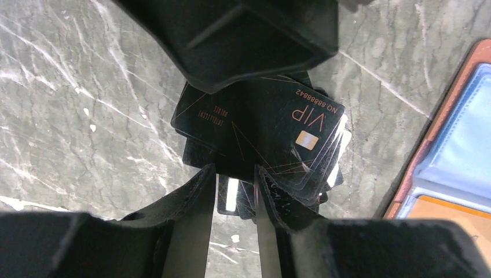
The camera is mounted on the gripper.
Question: If this image were mirrored left-to-right, would the dark glossy card @ [241, 121] then be to the right or left of the orange credit card @ [432, 208]?
Answer: right

Question: Which one, the orange credit card @ [432, 208] or the dark glossy card @ [241, 121], is not the rightmost of the two?
Answer: the dark glossy card

